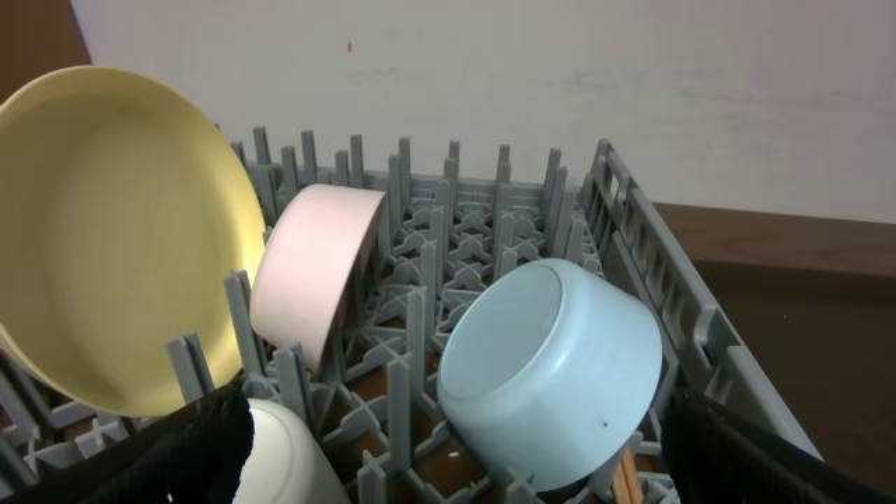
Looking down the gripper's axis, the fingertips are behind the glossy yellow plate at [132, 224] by 165 mm.
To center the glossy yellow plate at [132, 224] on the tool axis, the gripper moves 180 mm left and 26 mm down.
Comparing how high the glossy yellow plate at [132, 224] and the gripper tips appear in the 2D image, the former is higher.
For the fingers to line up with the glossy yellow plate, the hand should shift 180 mm left.
